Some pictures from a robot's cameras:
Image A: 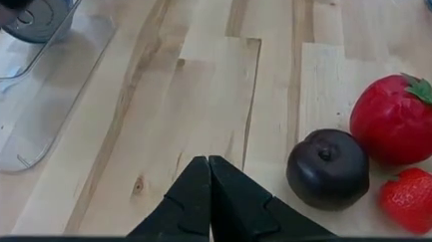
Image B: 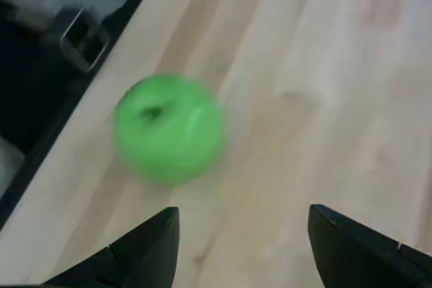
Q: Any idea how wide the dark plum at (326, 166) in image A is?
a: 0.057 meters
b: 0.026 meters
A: a
